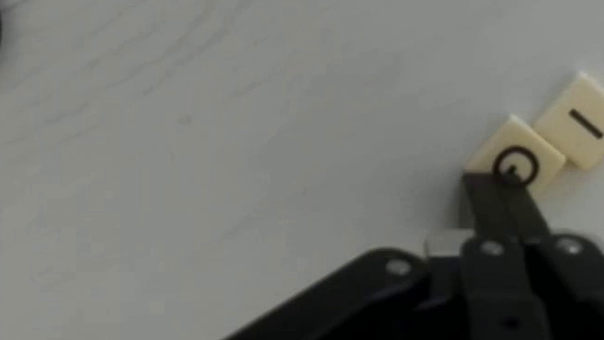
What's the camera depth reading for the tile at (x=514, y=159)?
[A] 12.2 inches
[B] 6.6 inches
B
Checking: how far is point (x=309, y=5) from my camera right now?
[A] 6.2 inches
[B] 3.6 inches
A
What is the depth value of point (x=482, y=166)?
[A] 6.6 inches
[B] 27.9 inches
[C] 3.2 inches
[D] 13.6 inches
A
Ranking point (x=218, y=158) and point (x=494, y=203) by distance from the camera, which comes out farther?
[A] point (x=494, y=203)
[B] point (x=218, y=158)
B
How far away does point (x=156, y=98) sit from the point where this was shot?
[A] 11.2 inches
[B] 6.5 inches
B
